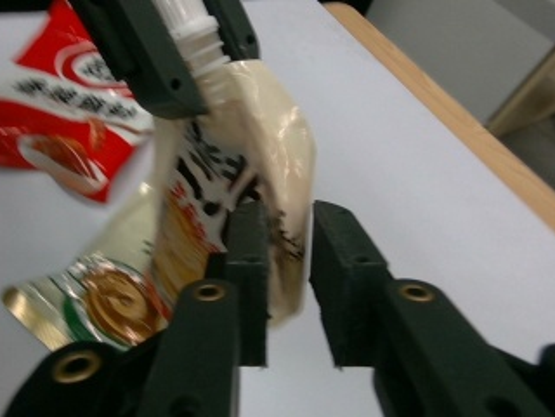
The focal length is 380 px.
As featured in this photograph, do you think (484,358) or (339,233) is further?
(339,233)

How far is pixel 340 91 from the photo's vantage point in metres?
0.441

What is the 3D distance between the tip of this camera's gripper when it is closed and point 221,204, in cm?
2.1

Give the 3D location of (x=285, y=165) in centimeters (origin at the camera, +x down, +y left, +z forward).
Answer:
(-1.0, -0.2, 9.0)

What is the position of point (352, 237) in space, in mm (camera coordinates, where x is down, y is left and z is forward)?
(6, -16, 81)

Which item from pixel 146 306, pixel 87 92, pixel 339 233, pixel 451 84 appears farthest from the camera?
pixel 451 84

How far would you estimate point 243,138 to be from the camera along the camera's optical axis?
9.2 cm

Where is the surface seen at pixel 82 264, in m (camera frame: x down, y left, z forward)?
(0.036, 0.124, 0.231)

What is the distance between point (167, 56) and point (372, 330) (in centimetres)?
8.1

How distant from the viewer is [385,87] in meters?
0.467

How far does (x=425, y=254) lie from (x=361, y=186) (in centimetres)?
8.2

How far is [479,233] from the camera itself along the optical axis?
36.0 centimetres

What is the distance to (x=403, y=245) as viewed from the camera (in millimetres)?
330

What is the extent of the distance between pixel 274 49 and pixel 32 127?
29.1 centimetres

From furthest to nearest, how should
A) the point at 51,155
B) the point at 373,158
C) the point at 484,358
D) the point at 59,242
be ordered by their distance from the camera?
the point at 373,158 → the point at 51,155 → the point at 59,242 → the point at 484,358

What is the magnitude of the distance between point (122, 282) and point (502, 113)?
152.6cm

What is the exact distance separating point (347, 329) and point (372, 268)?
0.013m

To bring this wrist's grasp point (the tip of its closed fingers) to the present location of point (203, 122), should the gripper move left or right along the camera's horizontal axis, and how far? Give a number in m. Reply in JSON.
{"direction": "left", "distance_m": 0.022}

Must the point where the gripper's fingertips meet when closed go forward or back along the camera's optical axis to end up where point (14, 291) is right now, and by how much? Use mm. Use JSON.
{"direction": "forward", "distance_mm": 109}

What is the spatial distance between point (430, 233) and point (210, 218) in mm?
276

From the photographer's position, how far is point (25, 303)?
0.218 m

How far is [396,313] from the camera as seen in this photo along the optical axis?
0.203 ft

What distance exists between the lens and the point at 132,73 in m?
0.104

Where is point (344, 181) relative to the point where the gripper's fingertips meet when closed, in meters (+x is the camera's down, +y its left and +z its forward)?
(-0.032, -0.060, 0.246)

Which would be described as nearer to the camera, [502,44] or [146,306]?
[146,306]

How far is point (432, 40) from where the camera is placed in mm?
1492

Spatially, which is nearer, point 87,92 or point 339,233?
point 339,233
